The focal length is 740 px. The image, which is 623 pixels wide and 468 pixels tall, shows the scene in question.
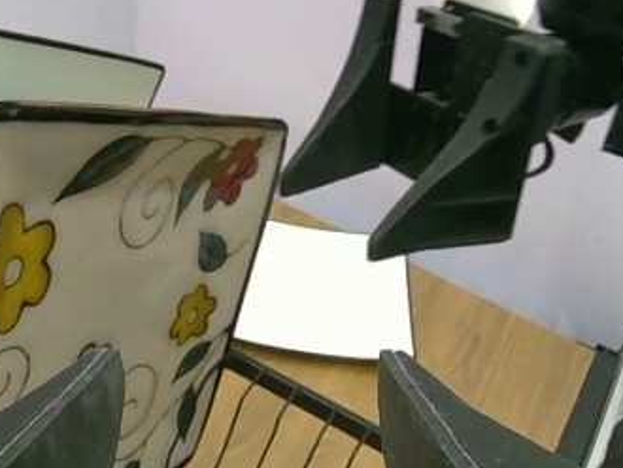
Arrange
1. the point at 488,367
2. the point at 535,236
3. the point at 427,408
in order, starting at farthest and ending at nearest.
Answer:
the point at 535,236
the point at 488,367
the point at 427,408

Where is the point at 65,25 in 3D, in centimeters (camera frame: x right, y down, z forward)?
(-30.5, -25.7, 91.1)

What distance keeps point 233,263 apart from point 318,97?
0.589 m

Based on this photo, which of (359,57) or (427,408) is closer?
(427,408)

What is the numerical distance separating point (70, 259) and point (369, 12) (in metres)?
0.220

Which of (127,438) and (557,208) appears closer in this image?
(127,438)

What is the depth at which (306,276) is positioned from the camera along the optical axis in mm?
849

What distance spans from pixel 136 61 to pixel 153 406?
0.602 feet

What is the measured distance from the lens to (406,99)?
41.6cm

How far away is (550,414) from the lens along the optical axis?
2.515ft

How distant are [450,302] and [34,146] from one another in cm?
70.7

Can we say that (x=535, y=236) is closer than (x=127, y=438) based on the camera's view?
No

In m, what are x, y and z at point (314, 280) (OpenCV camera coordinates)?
(0.003, 0.053, 0.848)

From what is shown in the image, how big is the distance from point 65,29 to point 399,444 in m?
0.902

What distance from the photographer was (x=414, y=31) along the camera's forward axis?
85.1 centimetres

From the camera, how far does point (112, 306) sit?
0.314 metres

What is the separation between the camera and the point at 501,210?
37.4 centimetres

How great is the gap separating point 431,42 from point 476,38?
0.042m

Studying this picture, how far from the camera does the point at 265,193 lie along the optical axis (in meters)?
0.397

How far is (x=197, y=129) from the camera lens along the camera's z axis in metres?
0.310

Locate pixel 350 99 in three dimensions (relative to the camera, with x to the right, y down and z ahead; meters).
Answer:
(0.021, -0.073, 0.406)

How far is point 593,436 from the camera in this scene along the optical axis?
75.4cm

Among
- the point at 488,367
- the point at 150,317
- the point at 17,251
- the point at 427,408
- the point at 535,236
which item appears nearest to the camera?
the point at 427,408
